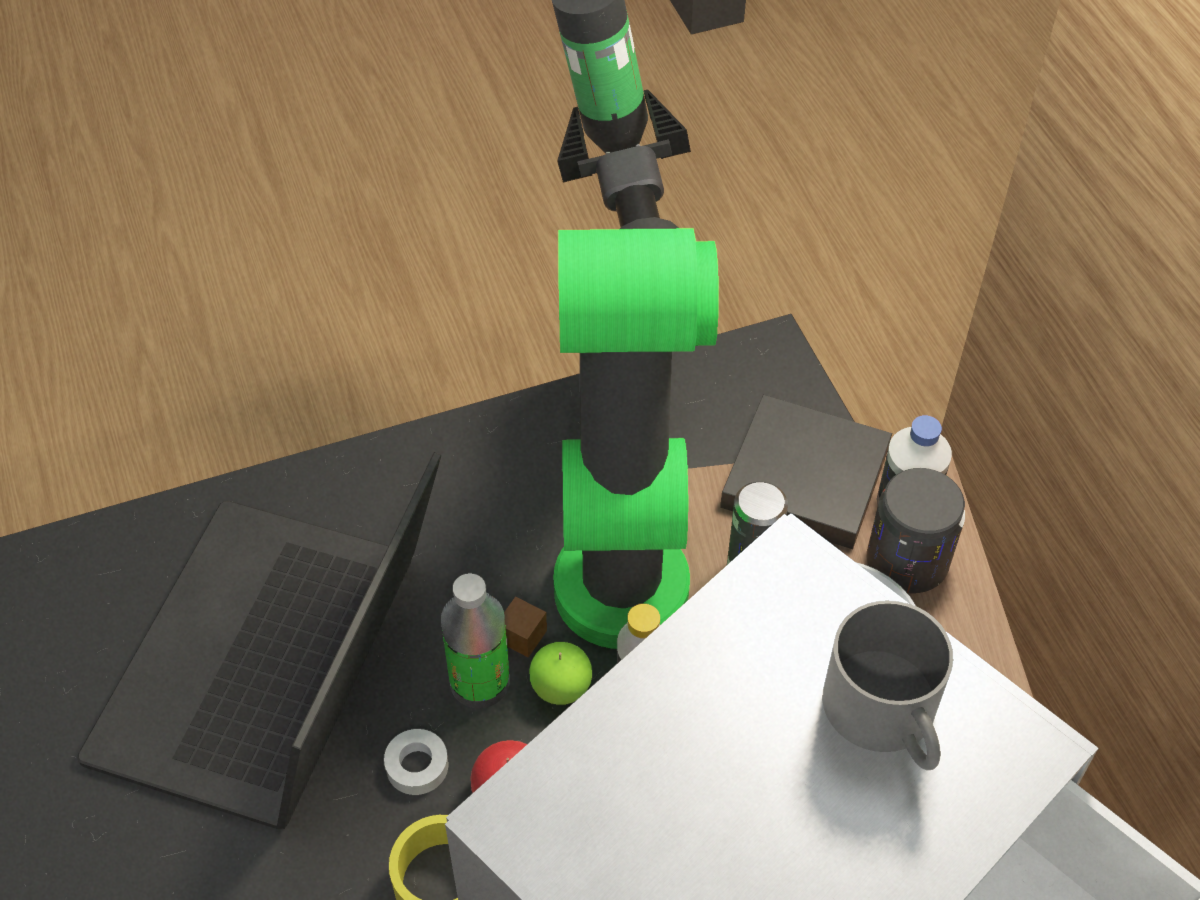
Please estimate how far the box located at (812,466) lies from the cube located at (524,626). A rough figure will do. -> Around 37 cm, point to point.
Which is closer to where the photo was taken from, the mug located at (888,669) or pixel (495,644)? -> The mug located at (888,669) is closest.
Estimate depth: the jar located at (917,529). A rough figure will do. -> Estimated at 162 cm.
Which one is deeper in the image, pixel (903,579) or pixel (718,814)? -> Pixel (903,579), I'd say.
